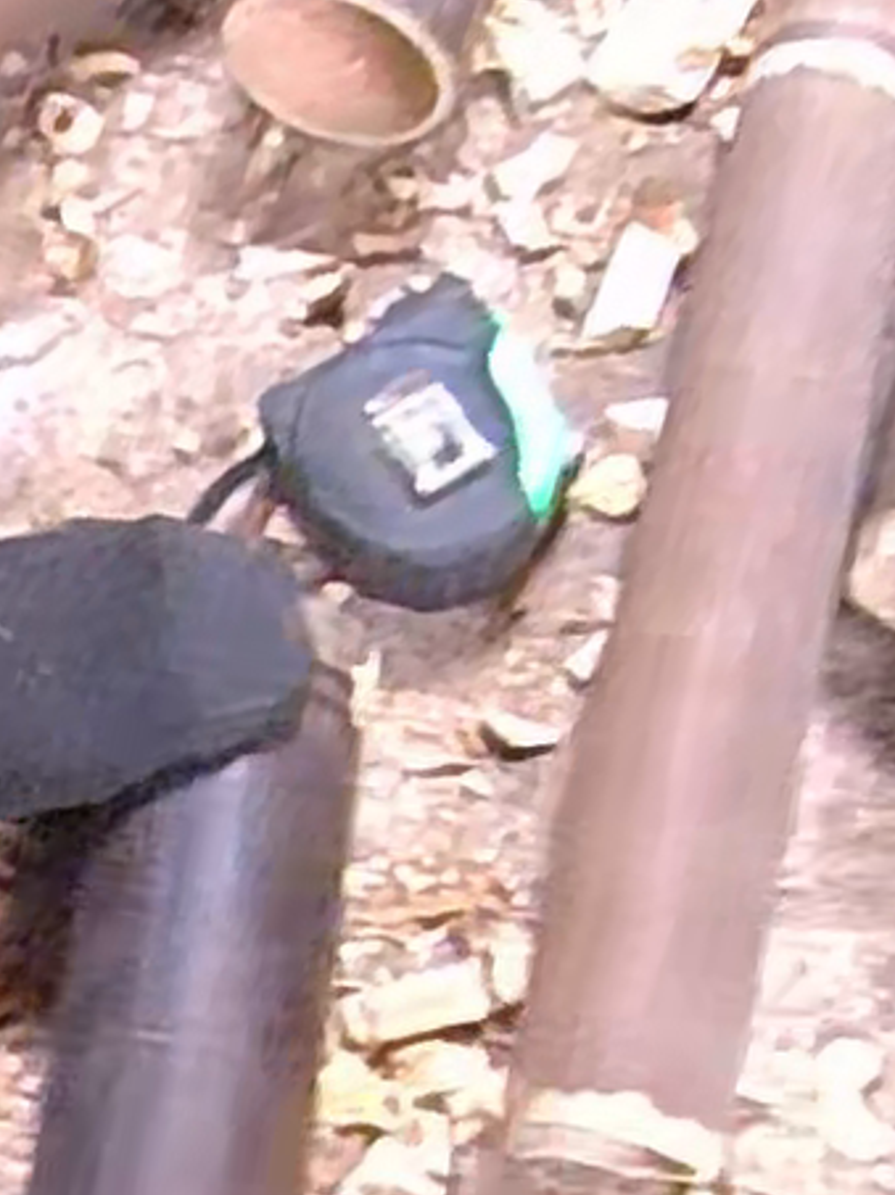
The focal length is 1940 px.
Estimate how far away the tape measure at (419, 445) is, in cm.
54.8
